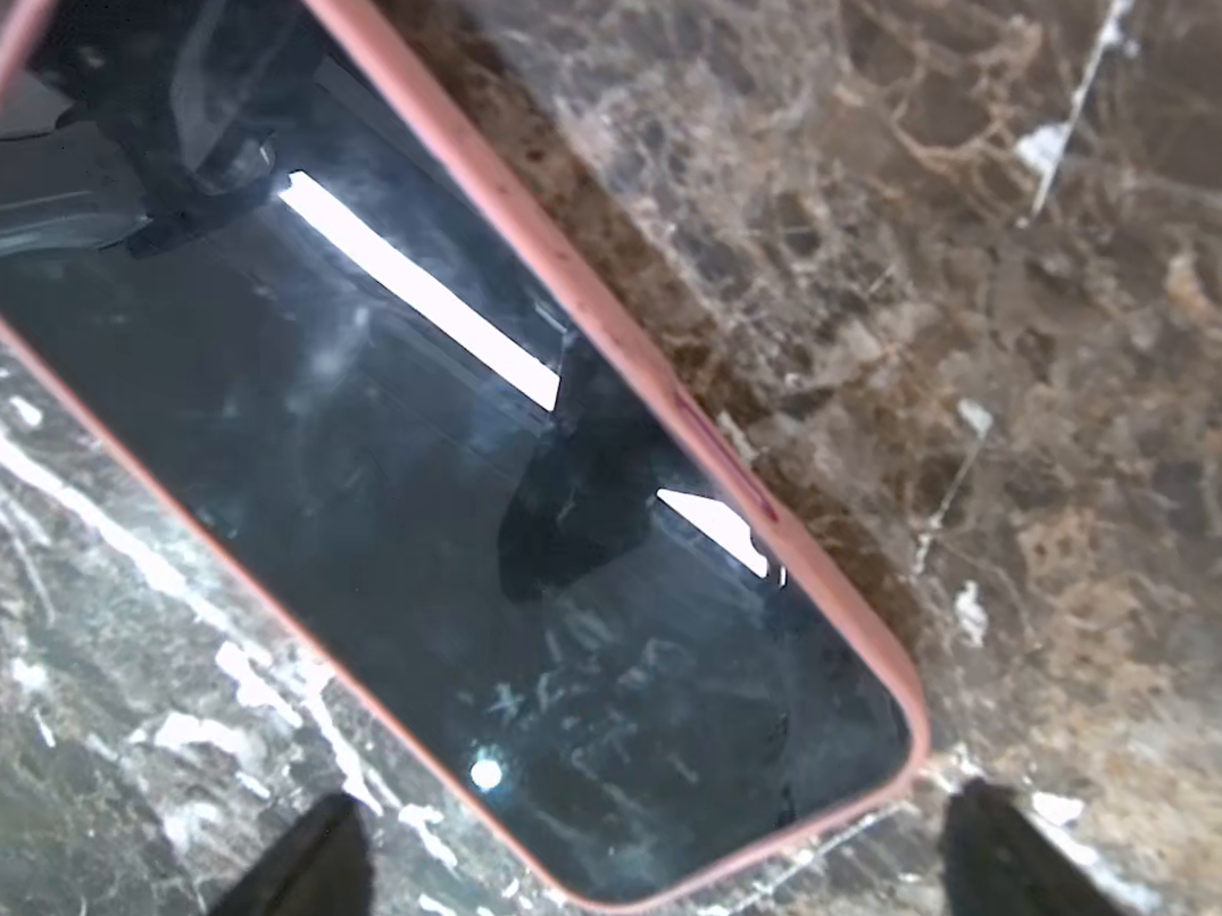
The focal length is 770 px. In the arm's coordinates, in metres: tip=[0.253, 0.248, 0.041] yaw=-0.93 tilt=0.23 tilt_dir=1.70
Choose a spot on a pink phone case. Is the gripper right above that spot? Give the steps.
Pink phone case: pixel (420, 108)
Spot straight below the gripper: (680, 702)
Offset right in the picture ≈ -0.031 m
Offset up in the picture ≈ 0.079 m
Picture right, in the arm's axes = (cos(yaw), sin(yaw)) = (cos(-0.93), sin(-0.93)) = (0.598, -0.802)
Picture up, in the arm's axes = (-sin(yaw), cos(yaw)) = (0.802, 0.598)
Move = offset right · picture right + offset up · picture up = -0.031 · (0.598, -0.802) + 0.079 · (0.802, 0.598) = (0.045, 0.072) m
Goal = tip + move = (0.253, 0.248) + (0.045, 0.072) = (0.298, 0.320) m
Distance to move = √(0.045² + 0.072²) = 0.085 m
Lined up (within 0.02 m)? 0.085 ≥ 0.02, so no
